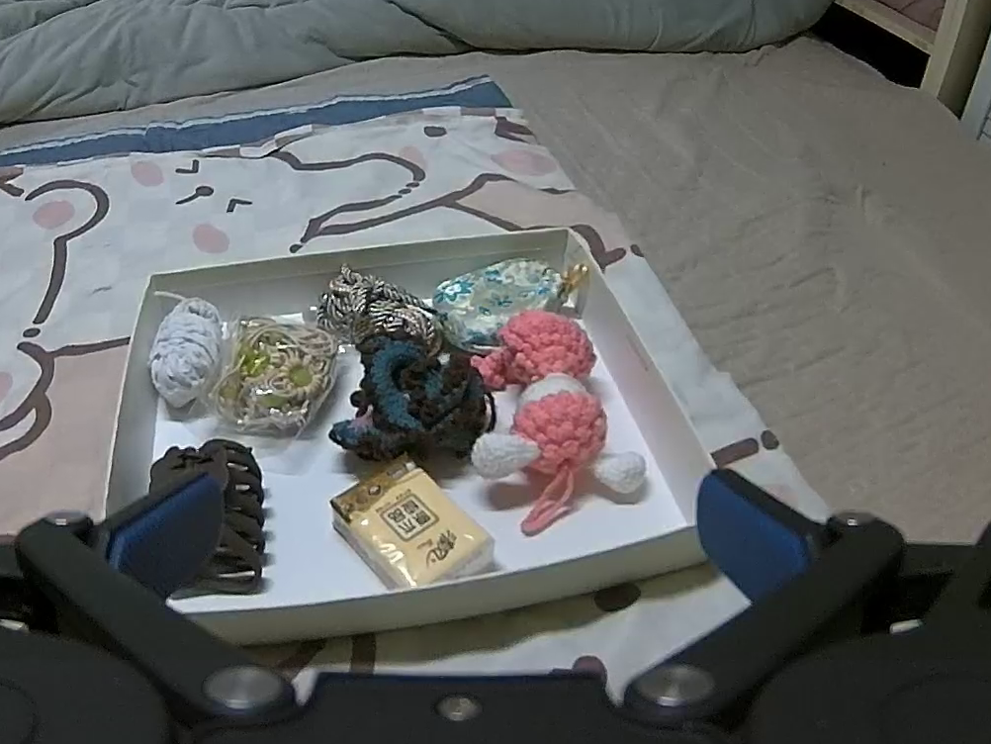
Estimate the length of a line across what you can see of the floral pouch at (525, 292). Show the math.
Real size ≈ 10.8 cm
Endpoints: (446, 320), (586, 271)
Size in pixels = √((586 − 446)² + (320 − 271)²) = 148 px
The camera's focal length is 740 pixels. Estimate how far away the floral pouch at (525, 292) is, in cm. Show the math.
Depth = focal length × real size / size in pixels = 740 × 10.8 / 148 = 54.0 cm
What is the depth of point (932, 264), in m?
0.650
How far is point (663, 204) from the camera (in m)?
0.711
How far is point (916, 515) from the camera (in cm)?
41.2
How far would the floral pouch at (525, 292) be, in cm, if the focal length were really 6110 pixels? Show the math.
Depth = focal length × real size / size in pixels = 6110 × 10.8 / 148 = 445.9 cm
